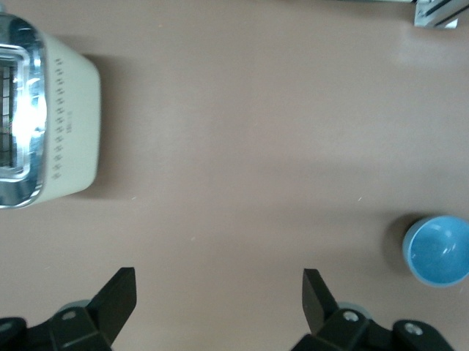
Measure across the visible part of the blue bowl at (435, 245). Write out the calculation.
Actual size ≈ 12.7 cm
Opposite edges: (435, 217), (435, 286)
Size in the image = 286 − 217 = 69 px
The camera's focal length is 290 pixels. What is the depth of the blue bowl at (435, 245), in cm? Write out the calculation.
Depth = focal length × actual size ÷ size in the image = 290 × 12.7 ÷ 69 = 53.4 cm
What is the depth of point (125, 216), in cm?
55.2
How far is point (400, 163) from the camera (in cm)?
55.8
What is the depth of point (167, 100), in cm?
53.5
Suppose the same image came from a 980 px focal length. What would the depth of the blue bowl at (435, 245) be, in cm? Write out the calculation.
Depth = focal length × actual size ÷ size in the image = 980 × 12.7 ÷ 69 = 180.4 cm
